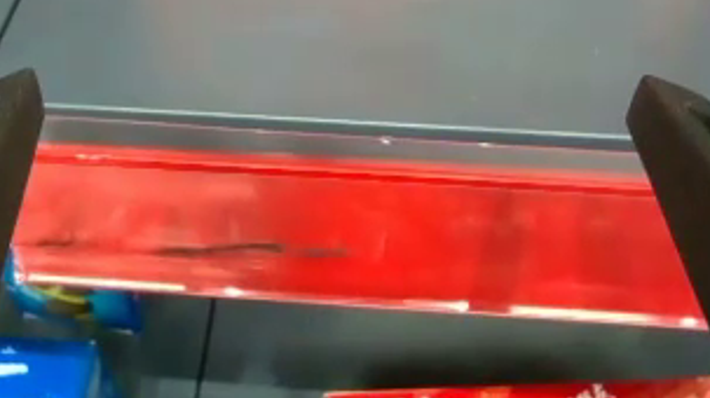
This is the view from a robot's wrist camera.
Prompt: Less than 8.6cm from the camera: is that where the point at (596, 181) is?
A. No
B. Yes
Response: A

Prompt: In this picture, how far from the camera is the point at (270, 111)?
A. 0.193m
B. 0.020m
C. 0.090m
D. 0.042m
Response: A

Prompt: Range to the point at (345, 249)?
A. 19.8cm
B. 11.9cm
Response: A

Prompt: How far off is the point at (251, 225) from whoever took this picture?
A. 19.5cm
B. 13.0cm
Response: A

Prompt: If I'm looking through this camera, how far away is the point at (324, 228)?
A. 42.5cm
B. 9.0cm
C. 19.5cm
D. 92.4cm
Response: C

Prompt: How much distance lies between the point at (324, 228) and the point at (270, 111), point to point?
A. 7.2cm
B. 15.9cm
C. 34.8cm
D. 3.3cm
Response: D

